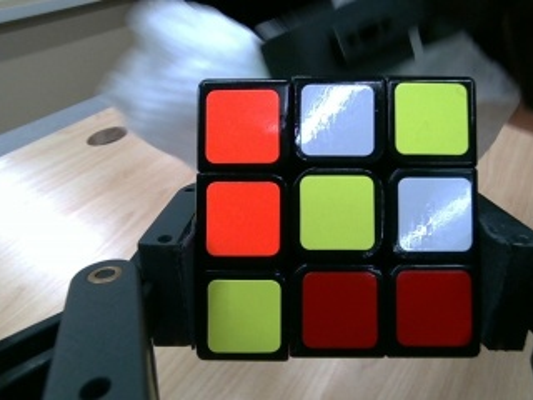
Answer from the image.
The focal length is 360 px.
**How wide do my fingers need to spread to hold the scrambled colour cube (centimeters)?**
About 6.0 centimetres.

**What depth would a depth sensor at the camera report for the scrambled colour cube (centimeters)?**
About 7.7 centimetres.

